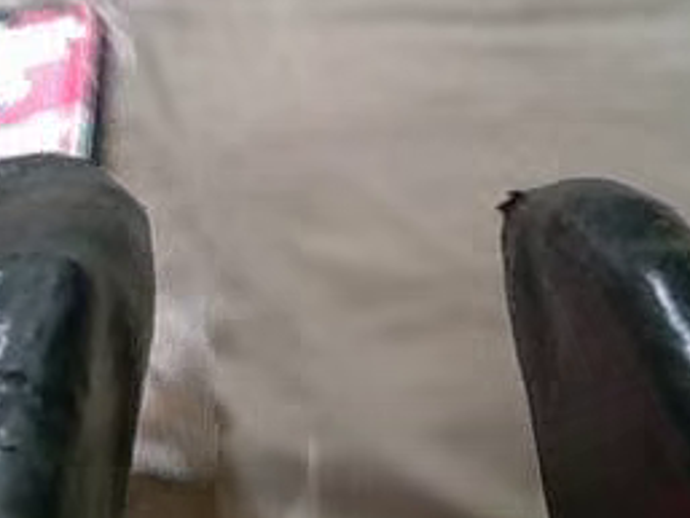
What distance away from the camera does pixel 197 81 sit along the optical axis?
37.9cm

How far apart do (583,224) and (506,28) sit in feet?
1.122

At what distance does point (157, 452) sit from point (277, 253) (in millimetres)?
82

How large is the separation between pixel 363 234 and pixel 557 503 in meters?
0.250

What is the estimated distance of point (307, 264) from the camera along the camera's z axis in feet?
1.083

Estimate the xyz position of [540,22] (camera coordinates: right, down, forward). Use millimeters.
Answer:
(75, -91, 418)

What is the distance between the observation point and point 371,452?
0.294 metres

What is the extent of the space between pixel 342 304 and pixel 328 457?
5.0 cm

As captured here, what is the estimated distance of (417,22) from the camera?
41.2 cm

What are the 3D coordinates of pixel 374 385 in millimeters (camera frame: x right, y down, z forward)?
(8, 35, 305)

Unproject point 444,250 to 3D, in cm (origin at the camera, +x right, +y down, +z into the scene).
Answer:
(3.0, -0.3, 33.8)

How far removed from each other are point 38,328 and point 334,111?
31.6cm

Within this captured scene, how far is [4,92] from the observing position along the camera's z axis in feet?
1.148

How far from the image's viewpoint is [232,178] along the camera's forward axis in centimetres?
35.0

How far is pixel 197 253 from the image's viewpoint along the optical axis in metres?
0.327

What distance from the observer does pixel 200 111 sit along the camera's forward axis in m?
0.369

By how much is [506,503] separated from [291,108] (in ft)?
0.515

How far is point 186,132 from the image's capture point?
36.2 centimetres
